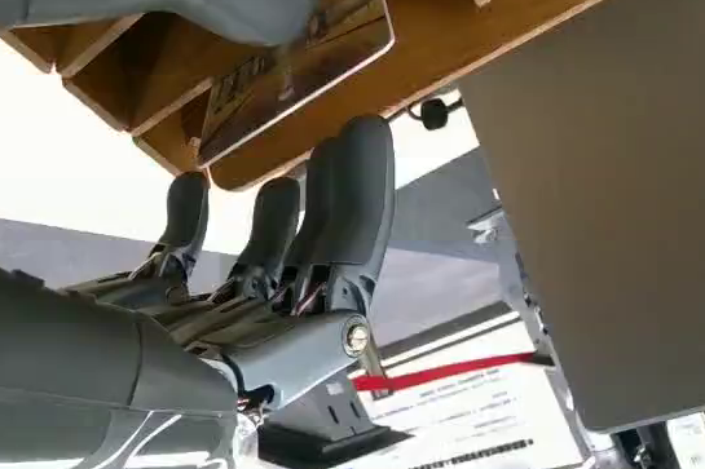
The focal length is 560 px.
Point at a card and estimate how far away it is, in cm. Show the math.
Location: (298, 62)
Edge pixels: (198, 137), (386, 5)
Size in the image = sqrt((386 - 198)**2 + (137 - 5)**2) = 230 px
True size ~ 5.5 cm
Depth = focal length * true size / size in the image = 560 * 5.5 / 230 = 13.4 cm
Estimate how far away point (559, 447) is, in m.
5.664
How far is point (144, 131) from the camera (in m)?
0.164
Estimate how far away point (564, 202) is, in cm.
26.9
